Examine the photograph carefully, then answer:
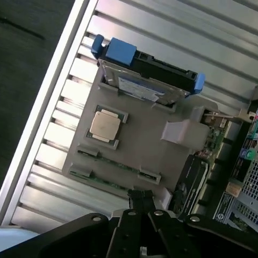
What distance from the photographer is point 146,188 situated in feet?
1.19

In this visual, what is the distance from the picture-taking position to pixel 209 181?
1.237 feet

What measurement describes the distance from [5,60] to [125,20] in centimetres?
110.8

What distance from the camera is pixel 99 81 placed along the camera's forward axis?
324 millimetres

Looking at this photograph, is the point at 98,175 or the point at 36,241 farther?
the point at 98,175

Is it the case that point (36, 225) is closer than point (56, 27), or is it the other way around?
point (36, 225)

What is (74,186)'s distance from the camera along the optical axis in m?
0.37

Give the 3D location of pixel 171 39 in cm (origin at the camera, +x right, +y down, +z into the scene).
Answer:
(7.4, -15.8, 37.1)

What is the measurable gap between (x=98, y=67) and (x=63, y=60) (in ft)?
0.21

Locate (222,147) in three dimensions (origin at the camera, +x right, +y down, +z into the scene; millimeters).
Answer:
(167, 33, 376)

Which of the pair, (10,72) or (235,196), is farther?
(10,72)

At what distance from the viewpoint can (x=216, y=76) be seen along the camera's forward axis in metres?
0.37

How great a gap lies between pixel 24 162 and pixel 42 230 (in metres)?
0.12

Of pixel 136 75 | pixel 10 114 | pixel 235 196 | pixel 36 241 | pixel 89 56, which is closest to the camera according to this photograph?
pixel 36 241

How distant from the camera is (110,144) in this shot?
1.154ft

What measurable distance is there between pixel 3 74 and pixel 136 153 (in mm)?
1169

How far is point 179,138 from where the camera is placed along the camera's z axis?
0.753 feet

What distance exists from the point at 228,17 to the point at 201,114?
193 mm

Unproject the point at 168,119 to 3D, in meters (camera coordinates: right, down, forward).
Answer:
(0.067, -0.016, 0.365)

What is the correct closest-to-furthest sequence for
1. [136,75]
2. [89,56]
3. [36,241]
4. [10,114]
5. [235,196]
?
1. [36,241]
2. [136,75]
3. [235,196]
4. [89,56]
5. [10,114]

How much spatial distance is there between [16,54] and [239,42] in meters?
1.21

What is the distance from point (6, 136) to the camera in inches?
47.44

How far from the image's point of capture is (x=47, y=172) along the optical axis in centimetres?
37.0
